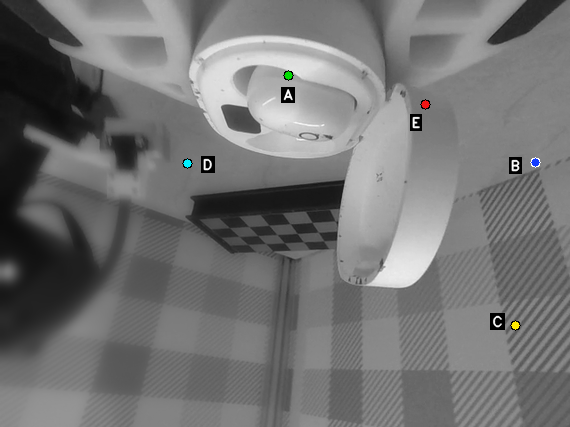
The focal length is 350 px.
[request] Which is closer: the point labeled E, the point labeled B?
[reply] the point labeled E
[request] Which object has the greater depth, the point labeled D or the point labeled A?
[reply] the point labeled D
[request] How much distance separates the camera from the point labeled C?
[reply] 46 cm
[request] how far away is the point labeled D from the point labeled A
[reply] 51 cm
